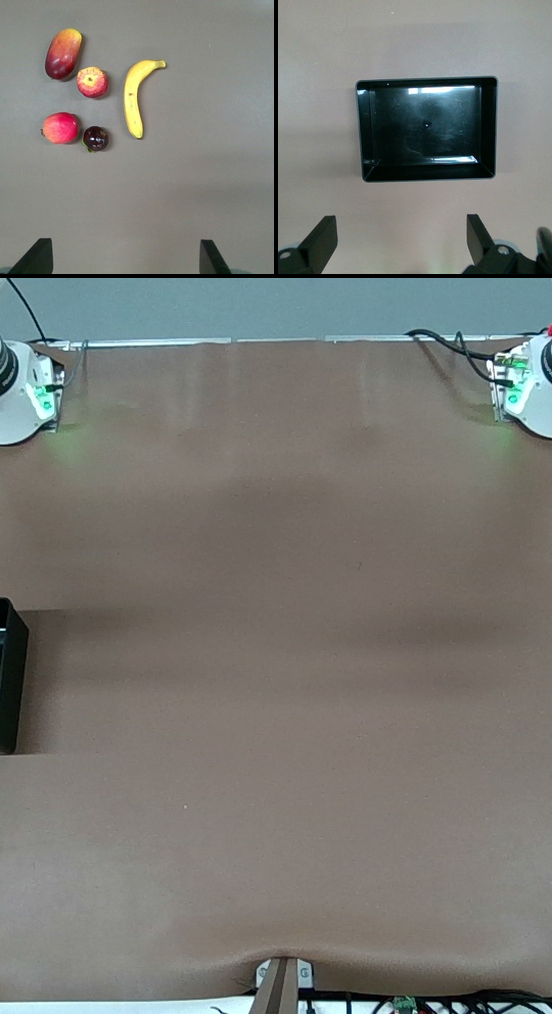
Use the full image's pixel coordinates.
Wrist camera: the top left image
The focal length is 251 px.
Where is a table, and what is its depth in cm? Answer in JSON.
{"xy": [127, 259], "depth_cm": 67.1}
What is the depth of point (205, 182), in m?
0.637
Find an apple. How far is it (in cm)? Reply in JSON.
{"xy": [91, 83], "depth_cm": 55.3}
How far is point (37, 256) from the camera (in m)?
0.129
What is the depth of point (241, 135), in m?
0.619
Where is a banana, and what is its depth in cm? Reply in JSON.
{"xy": [134, 99], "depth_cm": 58.1}
